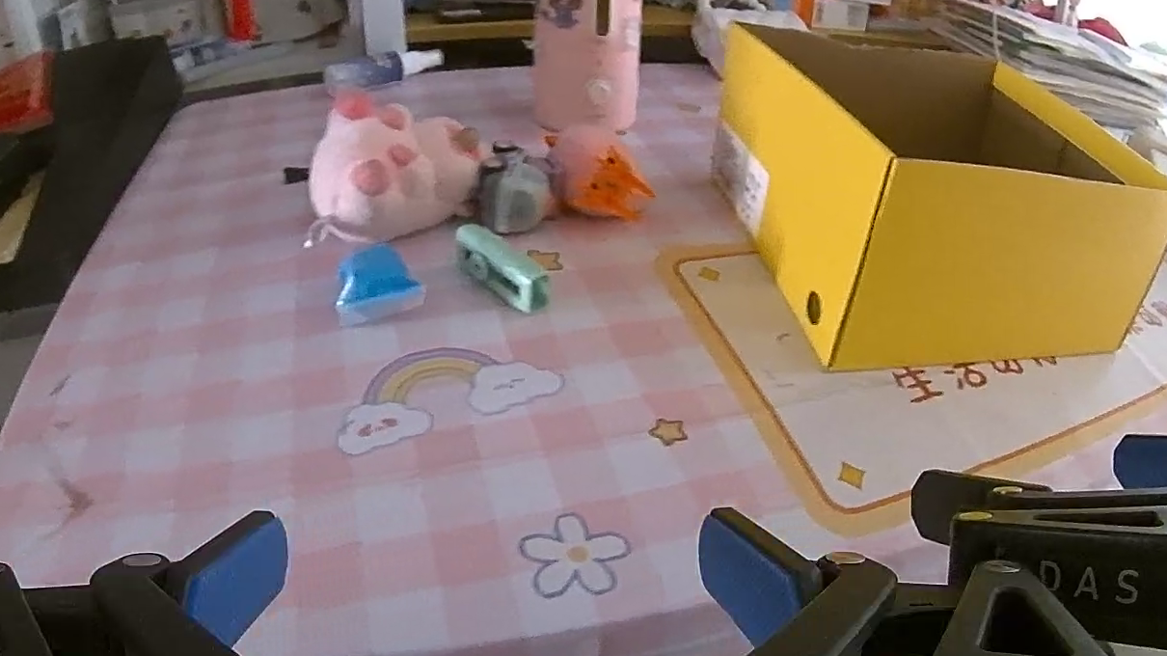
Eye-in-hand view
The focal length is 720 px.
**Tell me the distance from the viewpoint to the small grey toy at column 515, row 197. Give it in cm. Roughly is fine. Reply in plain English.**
41 centimetres or so.

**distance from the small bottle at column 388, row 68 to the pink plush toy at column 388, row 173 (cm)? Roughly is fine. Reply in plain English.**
Around 31 centimetres.

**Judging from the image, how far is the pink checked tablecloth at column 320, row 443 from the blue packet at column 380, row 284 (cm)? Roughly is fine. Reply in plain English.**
I'd say 9 centimetres.

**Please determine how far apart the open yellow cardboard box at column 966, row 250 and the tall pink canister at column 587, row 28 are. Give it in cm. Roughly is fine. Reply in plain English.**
My estimate is 32 centimetres.

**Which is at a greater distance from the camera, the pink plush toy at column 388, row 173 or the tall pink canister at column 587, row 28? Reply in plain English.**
My answer is the tall pink canister.

